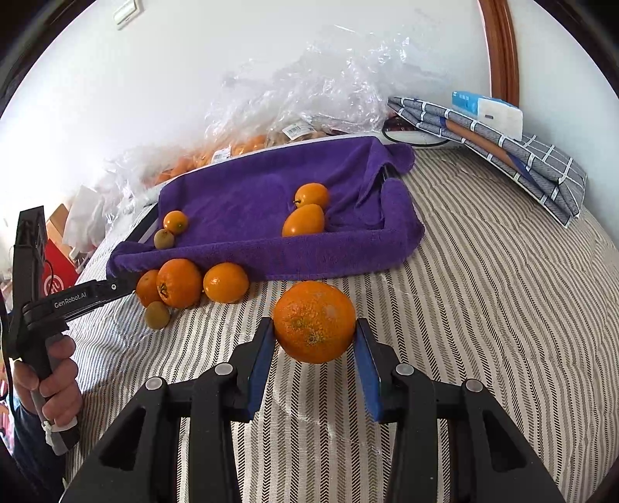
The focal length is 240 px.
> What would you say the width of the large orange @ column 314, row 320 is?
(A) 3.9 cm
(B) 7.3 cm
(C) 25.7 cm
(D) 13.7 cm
A
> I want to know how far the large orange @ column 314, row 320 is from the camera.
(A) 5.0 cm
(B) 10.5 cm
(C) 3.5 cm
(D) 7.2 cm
B
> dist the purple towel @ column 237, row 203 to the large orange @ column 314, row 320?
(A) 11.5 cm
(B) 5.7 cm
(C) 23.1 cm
C
